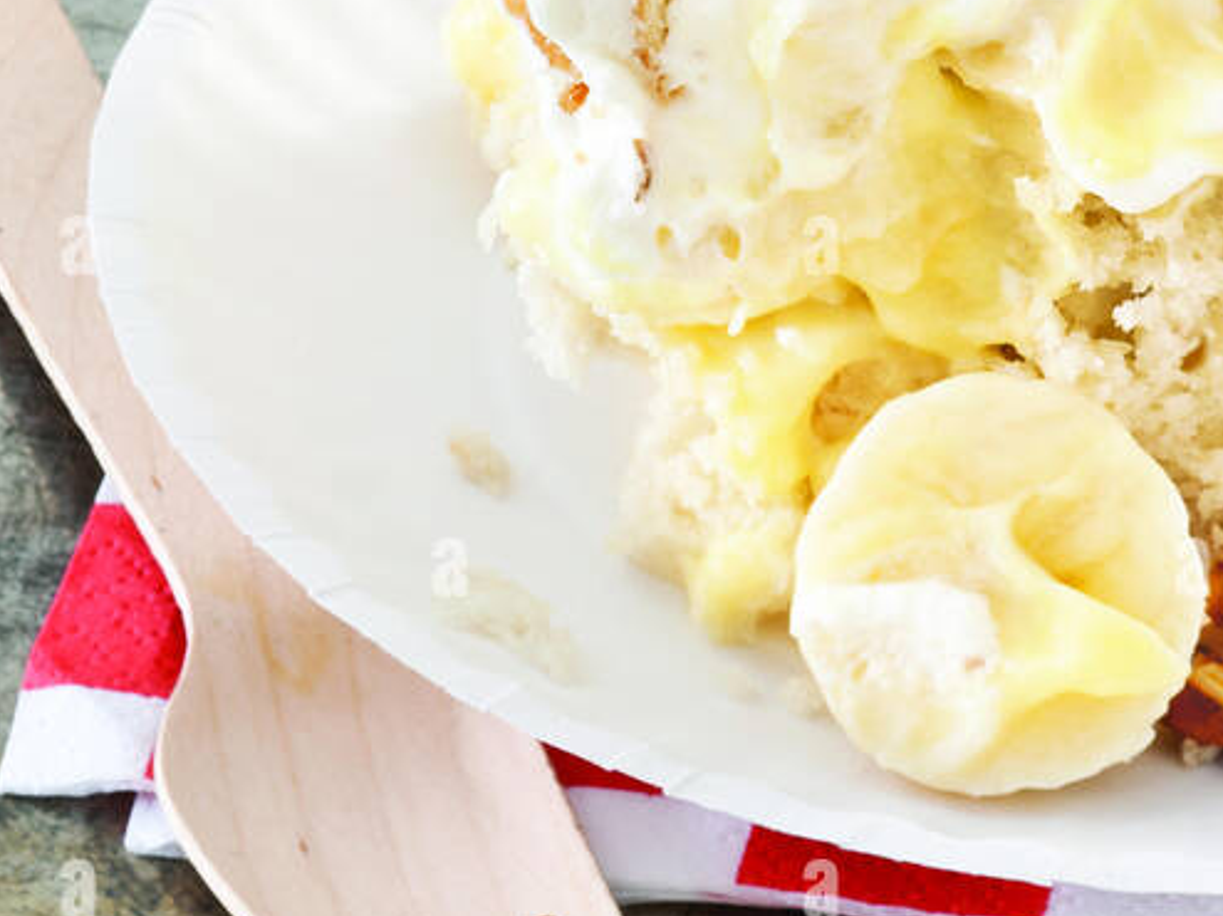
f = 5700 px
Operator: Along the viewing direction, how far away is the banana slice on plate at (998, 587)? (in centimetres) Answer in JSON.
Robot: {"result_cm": 44.2}
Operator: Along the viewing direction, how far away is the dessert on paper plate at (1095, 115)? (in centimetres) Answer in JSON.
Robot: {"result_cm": 44.9}
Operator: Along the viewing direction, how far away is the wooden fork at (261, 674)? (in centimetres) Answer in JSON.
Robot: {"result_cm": 46.2}
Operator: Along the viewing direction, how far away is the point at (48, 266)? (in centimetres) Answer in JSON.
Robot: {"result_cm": 50.5}
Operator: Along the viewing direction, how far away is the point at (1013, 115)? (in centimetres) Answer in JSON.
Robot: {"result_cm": 46.2}
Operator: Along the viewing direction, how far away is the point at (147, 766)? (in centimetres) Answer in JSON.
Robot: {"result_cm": 46.1}
